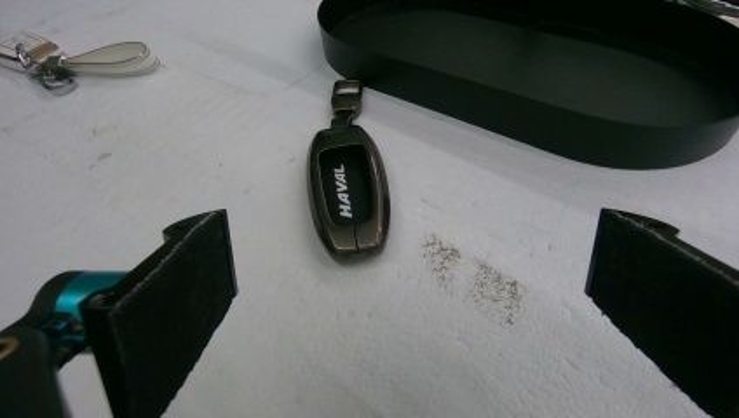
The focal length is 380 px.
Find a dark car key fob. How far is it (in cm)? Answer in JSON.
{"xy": [347, 182], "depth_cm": 19.6}
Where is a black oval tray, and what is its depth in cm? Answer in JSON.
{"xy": [598, 80], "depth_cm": 25.6}
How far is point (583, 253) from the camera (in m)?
0.173
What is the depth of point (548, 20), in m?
0.308
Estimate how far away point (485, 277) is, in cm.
16.9
